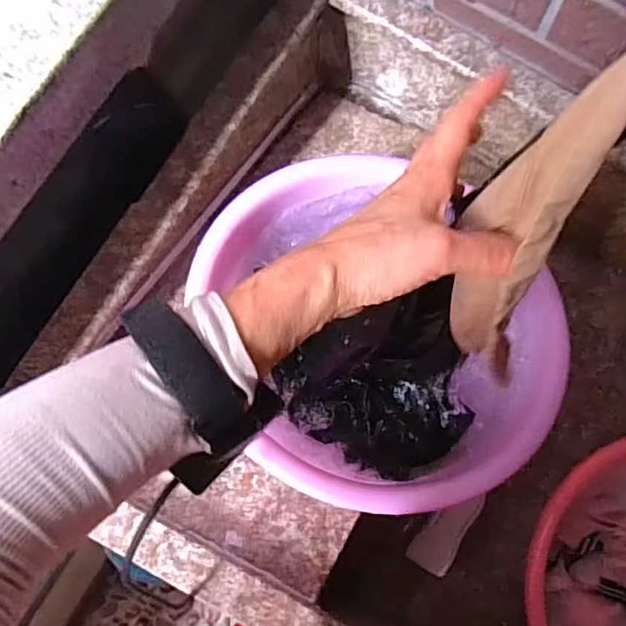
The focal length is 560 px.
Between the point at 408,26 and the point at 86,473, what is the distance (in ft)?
1.788

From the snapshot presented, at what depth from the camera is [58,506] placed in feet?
0.702

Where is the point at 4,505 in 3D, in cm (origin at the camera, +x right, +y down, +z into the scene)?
(-11.1, 7.1, 20.2)

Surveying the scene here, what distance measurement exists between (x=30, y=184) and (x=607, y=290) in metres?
0.667

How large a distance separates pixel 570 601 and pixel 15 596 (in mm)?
582

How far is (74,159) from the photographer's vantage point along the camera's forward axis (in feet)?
1.794

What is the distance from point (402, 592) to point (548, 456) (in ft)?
0.846

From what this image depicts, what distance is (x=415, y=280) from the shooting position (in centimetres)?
26.4

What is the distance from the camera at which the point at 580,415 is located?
2.318ft

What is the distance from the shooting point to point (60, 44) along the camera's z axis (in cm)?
39.9

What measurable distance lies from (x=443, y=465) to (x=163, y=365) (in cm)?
33.0

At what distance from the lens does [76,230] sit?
567 millimetres

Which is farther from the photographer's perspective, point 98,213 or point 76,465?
point 98,213

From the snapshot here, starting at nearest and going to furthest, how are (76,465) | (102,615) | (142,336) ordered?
(76,465), (142,336), (102,615)

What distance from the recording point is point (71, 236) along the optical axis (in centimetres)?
56.4

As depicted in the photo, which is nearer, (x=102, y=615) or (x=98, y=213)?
(x=98, y=213)

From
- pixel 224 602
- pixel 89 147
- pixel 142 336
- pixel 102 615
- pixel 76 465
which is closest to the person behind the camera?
pixel 76 465

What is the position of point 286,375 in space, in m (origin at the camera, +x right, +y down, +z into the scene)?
(-0.023, 0.062, 0.511)

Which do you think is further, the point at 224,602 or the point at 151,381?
the point at 224,602

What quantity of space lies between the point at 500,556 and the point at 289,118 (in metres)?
0.602

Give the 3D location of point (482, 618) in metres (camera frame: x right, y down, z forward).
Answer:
(0.211, 0.381, 0.631)

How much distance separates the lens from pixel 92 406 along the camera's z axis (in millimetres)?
224

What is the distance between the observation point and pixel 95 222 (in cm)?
58.2
